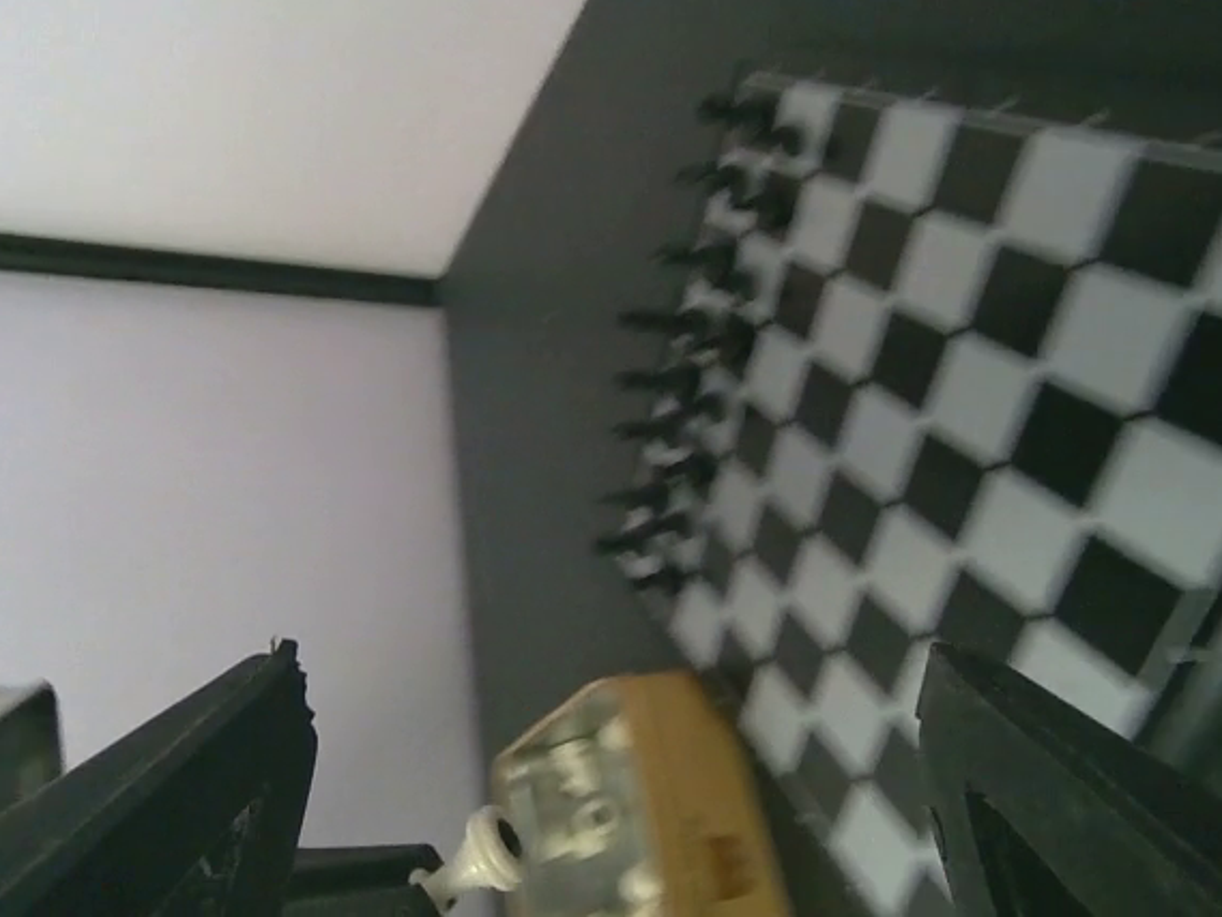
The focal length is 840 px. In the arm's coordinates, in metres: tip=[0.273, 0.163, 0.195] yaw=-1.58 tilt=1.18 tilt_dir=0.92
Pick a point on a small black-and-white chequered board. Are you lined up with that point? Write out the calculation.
Small black-and-white chequered board: pixel (997, 443)
Where the gripper would land if lowered vertically: right of the picture
Offset right in the picture ≈ -0.084 m
Offset up in the picture ≈ 0.042 m
Picture right, in the arm's axes = (cos(yaw), sin(yaw)) = (cos(-1.58), sin(-1.58)) = (-0.009, -1.000)
Picture up, in the arm's axes = (-sin(yaw), cos(yaw)) = (1.000, -0.009)
Move = offset right × picture right + offset up × picture up = -0.084 × (-0.009, -1.000) + 0.042 × (1.000, -0.009) = (0.043, 0.084) m
Target = tip + move = (0.273, 0.163) + (0.043, 0.084) = (0.316, 0.247) m
Length of the move = √(0.043² + 0.084²) = 0.094 m
Lined up (within 0.02 m)? 0.094 ≥ 0.02, so no
